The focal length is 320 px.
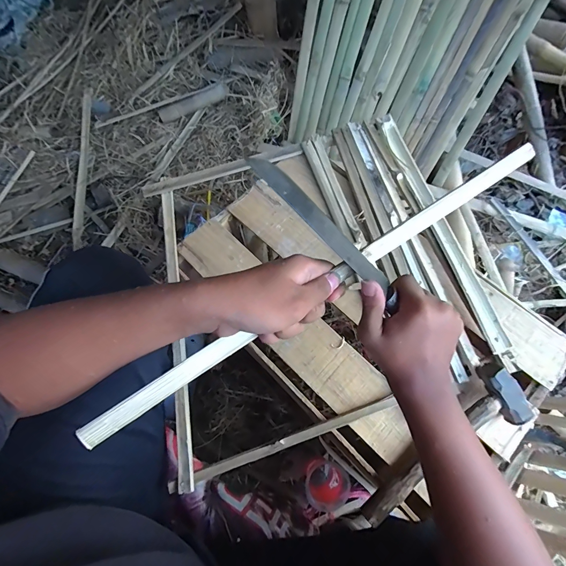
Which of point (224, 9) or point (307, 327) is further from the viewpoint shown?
point (224, 9)

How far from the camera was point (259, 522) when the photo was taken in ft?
1.692

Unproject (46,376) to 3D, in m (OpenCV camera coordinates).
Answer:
(-0.204, 0.081, 0.276)

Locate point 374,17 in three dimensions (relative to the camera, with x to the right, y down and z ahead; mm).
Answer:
(213, -619, 743)

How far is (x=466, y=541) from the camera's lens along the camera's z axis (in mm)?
270

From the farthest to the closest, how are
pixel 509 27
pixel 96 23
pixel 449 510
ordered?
pixel 96 23, pixel 509 27, pixel 449 510

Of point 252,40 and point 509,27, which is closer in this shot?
point 509,27

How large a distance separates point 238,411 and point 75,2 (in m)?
1.675

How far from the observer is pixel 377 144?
2.075 ft

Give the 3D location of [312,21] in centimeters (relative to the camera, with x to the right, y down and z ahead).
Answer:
(7.4, -64.8, 79.0)

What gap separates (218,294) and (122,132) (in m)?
1.021

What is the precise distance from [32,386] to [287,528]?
461 mm

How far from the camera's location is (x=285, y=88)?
95.8cm

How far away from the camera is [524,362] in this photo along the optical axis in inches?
19.15

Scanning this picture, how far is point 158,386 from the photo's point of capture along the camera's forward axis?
280 mm

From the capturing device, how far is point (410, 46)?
745mm

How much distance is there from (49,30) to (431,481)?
1.770 m

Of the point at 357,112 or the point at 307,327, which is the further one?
the point at 357,112

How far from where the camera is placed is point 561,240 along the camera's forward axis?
34.57 inches

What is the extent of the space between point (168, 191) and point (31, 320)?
0.370m

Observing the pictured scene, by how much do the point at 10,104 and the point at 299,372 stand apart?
4.458 ft

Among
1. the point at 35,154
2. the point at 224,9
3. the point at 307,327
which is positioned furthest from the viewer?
the point at 224,9

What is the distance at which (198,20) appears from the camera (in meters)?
1.057
